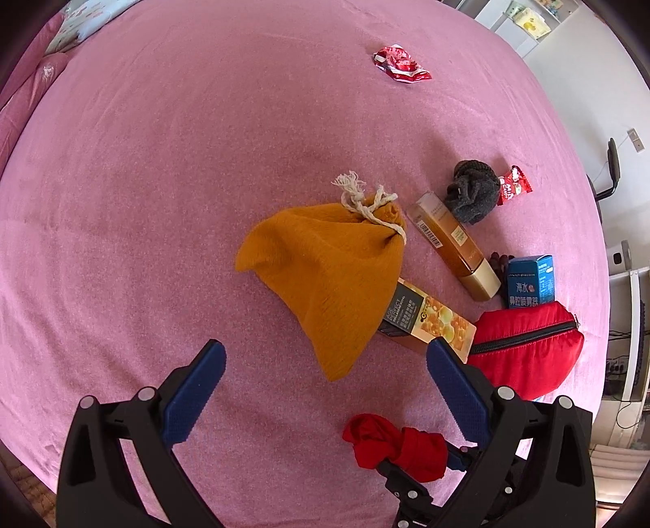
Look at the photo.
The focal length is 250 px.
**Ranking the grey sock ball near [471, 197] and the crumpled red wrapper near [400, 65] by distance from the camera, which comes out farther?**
the crumpled red wrapper

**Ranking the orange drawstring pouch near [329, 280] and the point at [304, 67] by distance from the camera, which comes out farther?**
the point at [304, 67]

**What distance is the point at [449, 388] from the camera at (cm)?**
approx. 8.5 cm

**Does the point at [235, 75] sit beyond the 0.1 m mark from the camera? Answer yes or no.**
yes

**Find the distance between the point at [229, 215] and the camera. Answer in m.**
approx. 0.194 m

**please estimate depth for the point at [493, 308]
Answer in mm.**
approx. 228 mm

